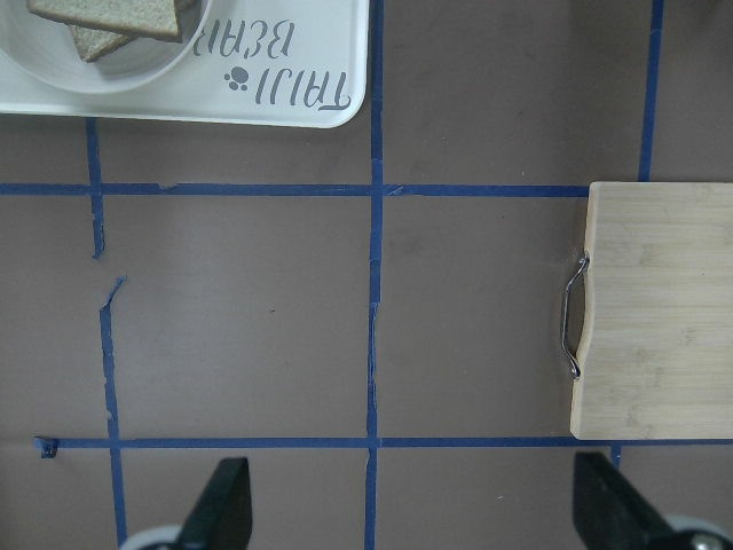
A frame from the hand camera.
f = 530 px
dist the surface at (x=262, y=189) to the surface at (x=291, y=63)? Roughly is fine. approx 11 centimeters
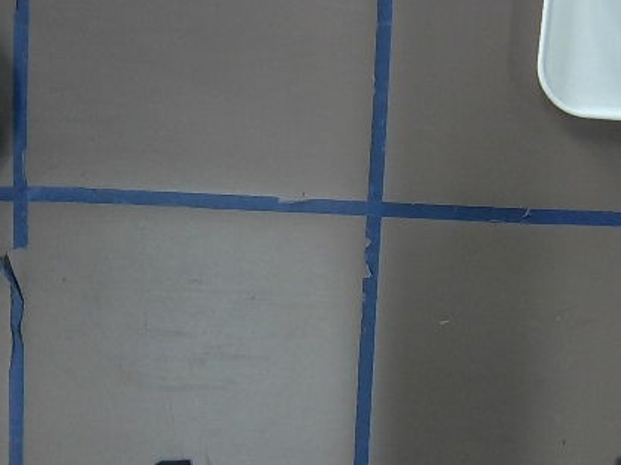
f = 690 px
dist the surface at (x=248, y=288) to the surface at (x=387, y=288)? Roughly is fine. approx 9 centimeters
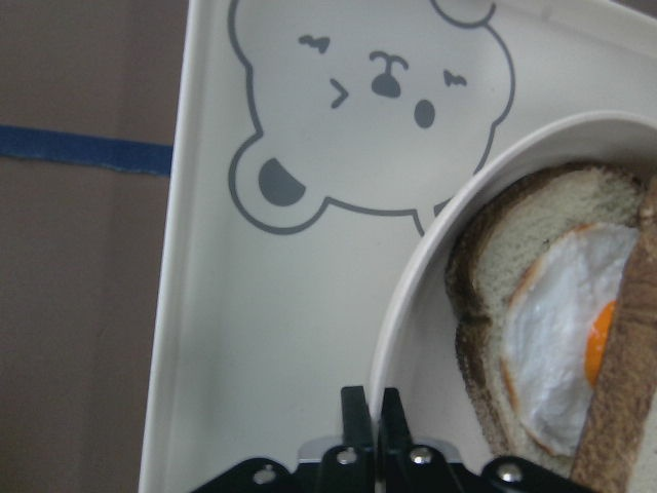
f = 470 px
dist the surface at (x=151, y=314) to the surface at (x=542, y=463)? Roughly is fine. approx 15 centimeters
